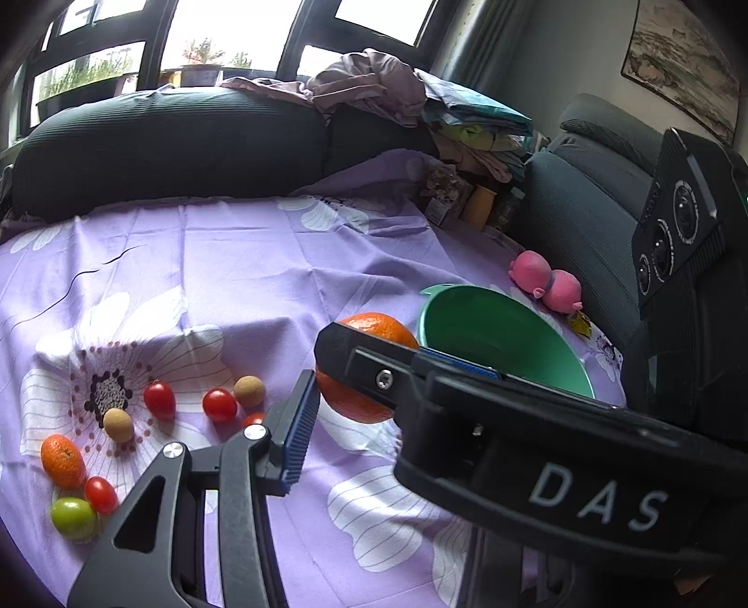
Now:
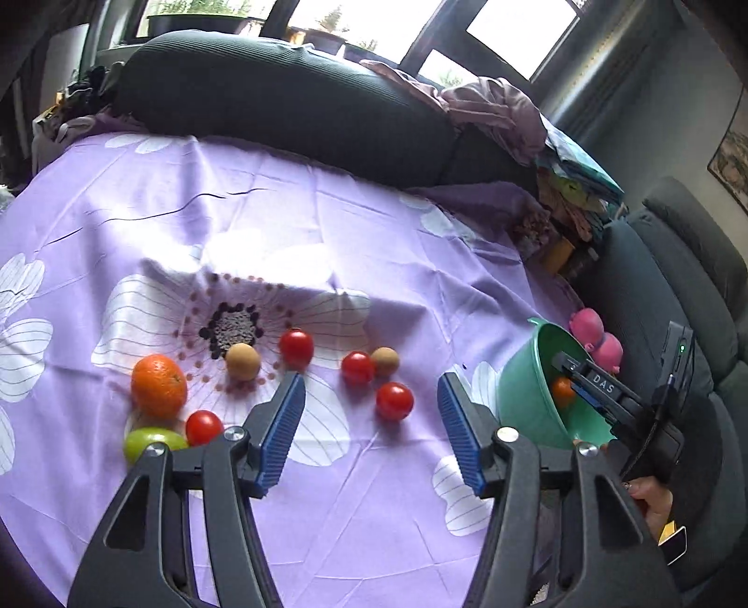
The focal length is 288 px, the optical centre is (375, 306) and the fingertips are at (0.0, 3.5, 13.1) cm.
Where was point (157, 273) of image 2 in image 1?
[45, 363]
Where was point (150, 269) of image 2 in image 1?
[40, 361]
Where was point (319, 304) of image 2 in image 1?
[171, 351]
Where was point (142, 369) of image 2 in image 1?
[44, 450]
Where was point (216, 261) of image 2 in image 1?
[83, 337]
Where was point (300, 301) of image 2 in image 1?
[153, 353]
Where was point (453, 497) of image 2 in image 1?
[357, 529]
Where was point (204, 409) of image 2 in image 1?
[98, 475]
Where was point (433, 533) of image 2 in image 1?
[340, 573]
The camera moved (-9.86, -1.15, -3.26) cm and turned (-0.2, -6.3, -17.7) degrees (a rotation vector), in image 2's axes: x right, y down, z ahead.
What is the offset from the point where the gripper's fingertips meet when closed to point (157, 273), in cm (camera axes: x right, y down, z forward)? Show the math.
In image 1: (45, 363)
Lens distortion: too large to triangulate
Estimated depth ≈ 17.4 cm
Right of the camera ≈ -16.8 cm
Down from the camera ≈ -2.5 cm
From the fingertips = (right, down, depth) - fingertips = (-16.8, -2.5, 17.4) - (0.0, 3.5, 13.1) = (-16.8, -6.0, 4.3) cm
If I closed now, would that point be between the fingertips? no
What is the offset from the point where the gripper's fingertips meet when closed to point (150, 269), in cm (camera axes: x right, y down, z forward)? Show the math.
In image 1: (40, 361)
Lens distortion: too large to triangulate
Estimated depth ≈ 17.1 cm
Right of the camera ≈ -17.4 cm
Down from the camera ≈ -2.9 cm
From the fingertips = (right, down, depth) - fingertips = (-17.4, -2.9, 17.1) - (0.0, 3.5, 13.1) = (-17.4, -6.4, 4.0) cm
If I closed now, would that point be between the fingertips? no
